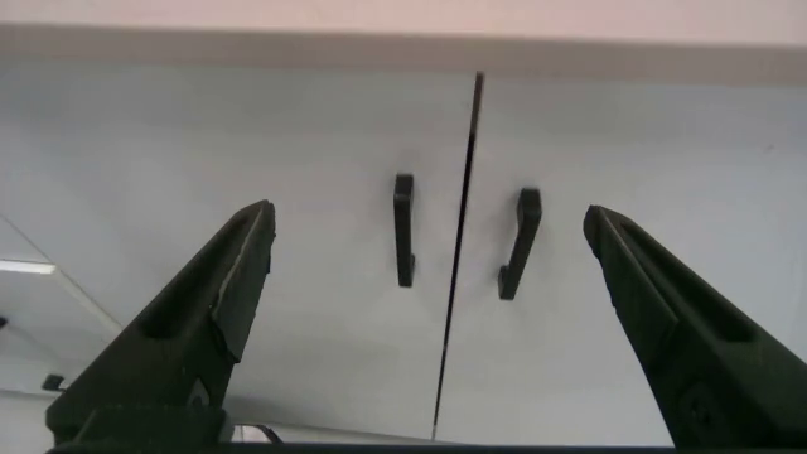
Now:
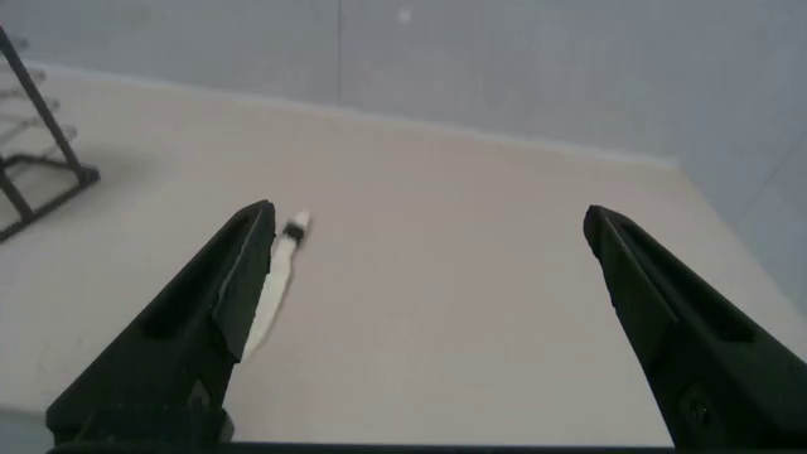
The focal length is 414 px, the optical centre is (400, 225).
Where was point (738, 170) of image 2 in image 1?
out of view
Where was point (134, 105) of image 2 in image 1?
out of view
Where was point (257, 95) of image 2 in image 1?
out of view
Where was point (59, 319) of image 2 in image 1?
out of view
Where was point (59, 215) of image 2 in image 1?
out of view
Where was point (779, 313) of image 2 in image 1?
out of view
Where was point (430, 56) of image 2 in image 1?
out of view
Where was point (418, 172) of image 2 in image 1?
out of view
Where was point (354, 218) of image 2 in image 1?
out of view
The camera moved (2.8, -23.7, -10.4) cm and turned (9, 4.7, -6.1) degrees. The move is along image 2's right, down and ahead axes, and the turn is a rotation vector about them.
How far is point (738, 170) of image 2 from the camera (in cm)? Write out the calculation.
Same point in image 1: out of view, so can't triangulate
Depth by eye ≈ 69.7 cm
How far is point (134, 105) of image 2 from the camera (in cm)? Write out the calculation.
Same point in image 1: out of view, so can't triangulate
Depth by eye ≈ 69.1 cm
